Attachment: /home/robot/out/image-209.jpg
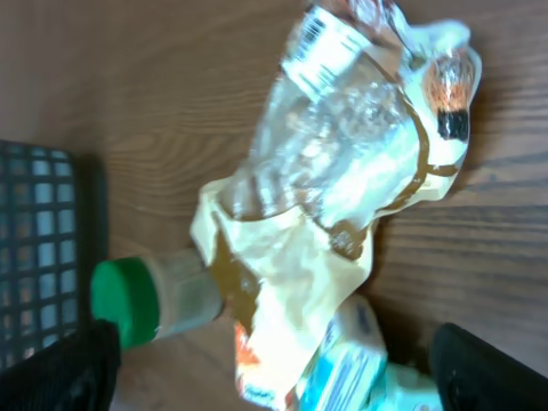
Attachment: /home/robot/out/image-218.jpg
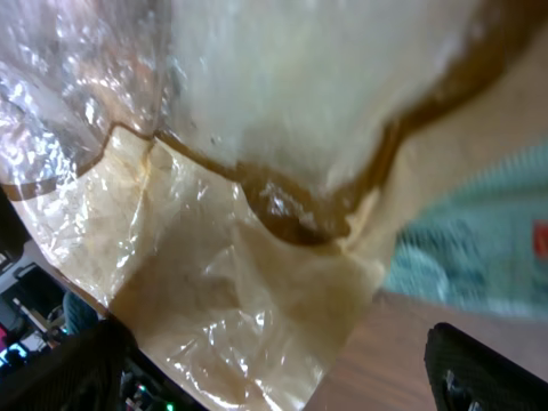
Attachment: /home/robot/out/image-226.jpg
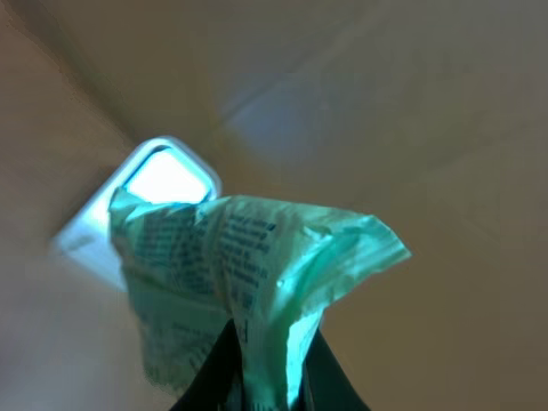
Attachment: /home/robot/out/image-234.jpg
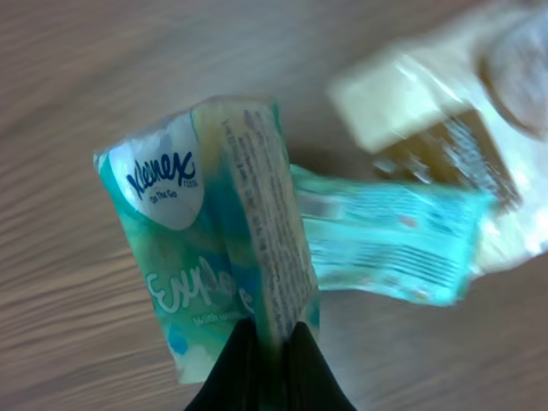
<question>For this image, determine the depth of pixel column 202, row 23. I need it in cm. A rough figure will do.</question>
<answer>22 cm.</answer>
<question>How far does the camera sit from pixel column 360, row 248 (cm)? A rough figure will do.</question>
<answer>22 cm.</answer>
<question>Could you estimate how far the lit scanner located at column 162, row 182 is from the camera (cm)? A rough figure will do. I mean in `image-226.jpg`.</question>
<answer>34 cm.</answer>
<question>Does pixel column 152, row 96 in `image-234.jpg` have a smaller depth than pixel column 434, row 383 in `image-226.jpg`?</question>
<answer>Yes.</answer>
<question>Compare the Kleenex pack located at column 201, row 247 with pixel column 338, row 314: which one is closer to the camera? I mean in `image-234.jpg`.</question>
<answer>The Kleenex pack located at column 201, row 247.</answer>
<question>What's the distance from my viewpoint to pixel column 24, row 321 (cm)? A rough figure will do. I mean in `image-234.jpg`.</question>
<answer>26 cm.</answer>
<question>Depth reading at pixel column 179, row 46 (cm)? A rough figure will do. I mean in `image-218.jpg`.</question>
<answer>12 cm.</answer>
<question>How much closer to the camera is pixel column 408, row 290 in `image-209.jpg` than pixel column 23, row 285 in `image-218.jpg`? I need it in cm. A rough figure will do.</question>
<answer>292 cm.</answer>
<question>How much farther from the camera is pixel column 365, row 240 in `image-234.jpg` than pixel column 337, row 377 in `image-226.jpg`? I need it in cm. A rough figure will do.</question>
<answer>16 cm.</answer>
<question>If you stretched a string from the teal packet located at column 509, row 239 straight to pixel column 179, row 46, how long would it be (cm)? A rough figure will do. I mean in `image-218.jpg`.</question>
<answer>11 cm.</answer>
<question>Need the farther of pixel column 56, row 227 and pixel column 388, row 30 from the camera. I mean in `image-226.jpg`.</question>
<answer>Pixel column 56, row 227.</answer>
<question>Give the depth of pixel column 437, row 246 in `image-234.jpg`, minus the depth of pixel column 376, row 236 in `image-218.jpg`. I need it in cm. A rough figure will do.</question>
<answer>11 cm.</answer>
